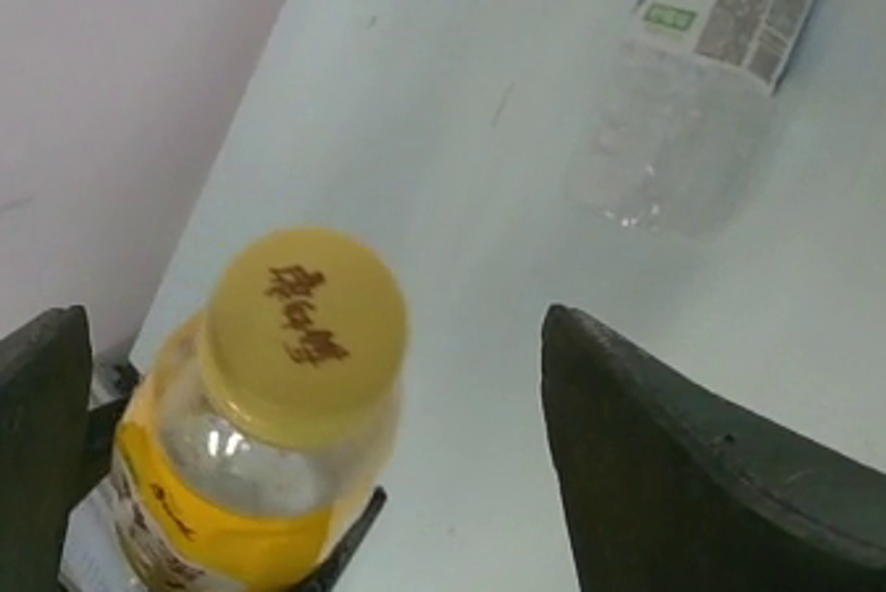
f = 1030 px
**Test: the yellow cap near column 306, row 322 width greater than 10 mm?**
Yes.

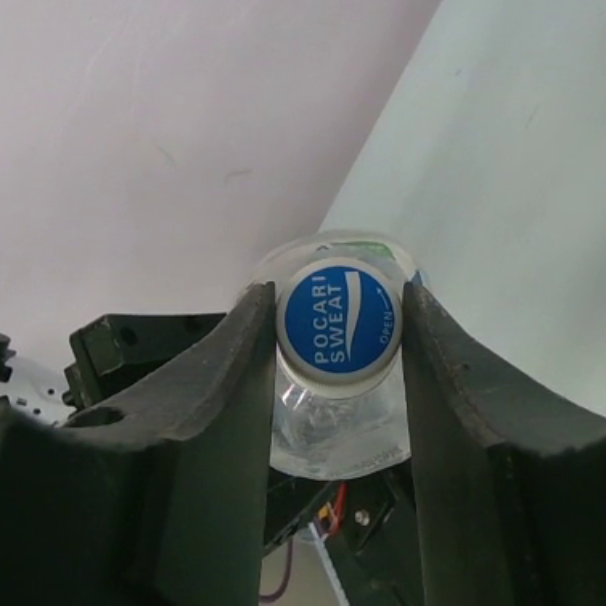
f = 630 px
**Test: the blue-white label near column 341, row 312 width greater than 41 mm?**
No.

